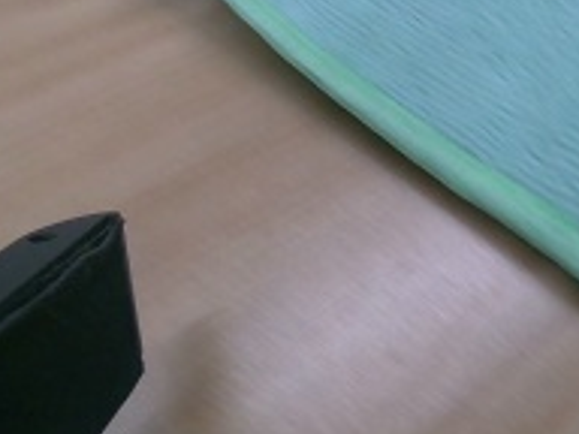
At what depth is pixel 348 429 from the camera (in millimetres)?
105

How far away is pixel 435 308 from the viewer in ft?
0.36

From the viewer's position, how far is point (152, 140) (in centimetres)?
13.4

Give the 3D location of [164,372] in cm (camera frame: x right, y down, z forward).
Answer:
(-2.0, 2.6, 11.4)

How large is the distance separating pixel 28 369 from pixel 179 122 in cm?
7.3

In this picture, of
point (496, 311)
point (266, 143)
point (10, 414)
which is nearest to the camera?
point (10, 414)

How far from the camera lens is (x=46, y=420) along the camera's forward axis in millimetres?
72

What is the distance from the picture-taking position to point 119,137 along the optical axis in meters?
0.14

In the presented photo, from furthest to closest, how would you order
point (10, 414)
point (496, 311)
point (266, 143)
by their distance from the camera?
point (266, 143)
point (496, 311)
point (10, 414)

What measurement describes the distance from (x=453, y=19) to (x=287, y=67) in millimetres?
36

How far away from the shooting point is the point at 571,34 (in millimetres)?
131

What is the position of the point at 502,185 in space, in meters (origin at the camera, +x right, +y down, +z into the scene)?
(0.040, -0.006, 0.119)

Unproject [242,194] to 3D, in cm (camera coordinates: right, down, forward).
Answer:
(-0.8, -0.4, 12.6)

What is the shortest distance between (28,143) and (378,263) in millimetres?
72

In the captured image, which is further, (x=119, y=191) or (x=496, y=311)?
(x=119, y=191)

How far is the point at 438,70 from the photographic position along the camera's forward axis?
0.13m

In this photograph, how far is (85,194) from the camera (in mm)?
131

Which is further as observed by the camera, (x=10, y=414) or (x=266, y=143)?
(x=266, y=143)

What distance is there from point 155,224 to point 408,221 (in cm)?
4.6

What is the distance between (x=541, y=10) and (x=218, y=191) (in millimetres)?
77

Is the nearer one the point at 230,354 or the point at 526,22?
the point at 230,354

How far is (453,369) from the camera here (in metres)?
0.11
